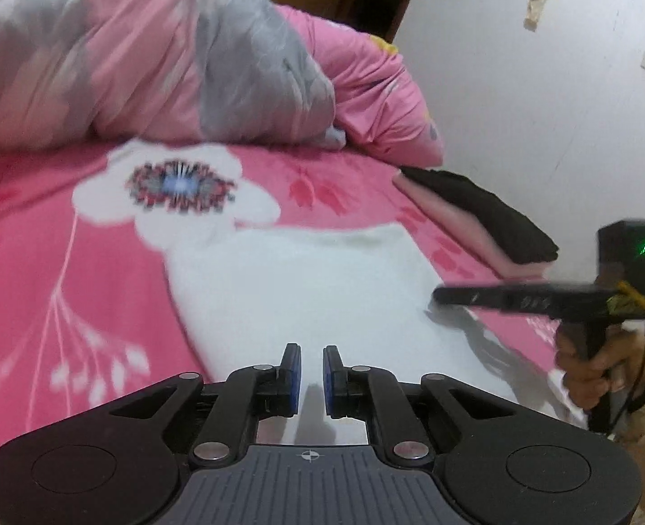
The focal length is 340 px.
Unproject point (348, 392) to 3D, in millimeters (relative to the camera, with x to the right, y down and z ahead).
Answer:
(8, 41, 102)

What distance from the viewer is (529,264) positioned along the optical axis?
1.574 feet

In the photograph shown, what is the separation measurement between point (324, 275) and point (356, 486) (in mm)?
215

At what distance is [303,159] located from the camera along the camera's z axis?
563 millimetres

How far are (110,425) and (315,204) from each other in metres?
0.40

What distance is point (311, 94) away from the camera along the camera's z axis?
48.1 cm

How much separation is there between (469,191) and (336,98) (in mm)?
323

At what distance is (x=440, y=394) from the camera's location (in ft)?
0.27

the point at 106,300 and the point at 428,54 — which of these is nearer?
the point at 106,300

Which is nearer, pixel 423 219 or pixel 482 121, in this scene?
pixel 423 219

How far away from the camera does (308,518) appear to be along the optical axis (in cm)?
4.3

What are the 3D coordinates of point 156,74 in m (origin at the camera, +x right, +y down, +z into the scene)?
(-0.206, -0.240, 0.341)

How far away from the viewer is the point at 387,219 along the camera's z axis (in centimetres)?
48.8

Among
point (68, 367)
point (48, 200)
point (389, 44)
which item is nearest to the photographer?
point (68, 367)

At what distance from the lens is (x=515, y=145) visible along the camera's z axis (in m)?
1.21

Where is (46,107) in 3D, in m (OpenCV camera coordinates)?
(-0.293, -0.171, 0.241)

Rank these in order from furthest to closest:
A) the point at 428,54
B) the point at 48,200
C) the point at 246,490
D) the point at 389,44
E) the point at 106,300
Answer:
the point at 428,54
the point at 389,44
the point at 48,200
the point at 106,300
the point at 246,490

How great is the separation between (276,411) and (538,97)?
5.047 feet

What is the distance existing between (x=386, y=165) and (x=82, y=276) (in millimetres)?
647

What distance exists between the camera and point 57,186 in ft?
0.88

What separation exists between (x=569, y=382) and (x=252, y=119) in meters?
0.51

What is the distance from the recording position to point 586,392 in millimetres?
197
